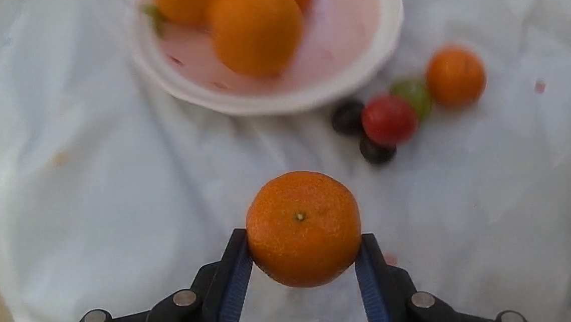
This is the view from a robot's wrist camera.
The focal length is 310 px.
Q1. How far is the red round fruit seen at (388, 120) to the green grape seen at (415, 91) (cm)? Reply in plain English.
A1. The red round fruit seen at (388, 120) and the green grape seen at (415, 91) are 3.7 cm apart.

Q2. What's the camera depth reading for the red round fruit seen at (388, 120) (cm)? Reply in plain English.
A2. Relative to the camera, the red round fruit seen at (388, 120) sits at a depth of 16.8 cm.

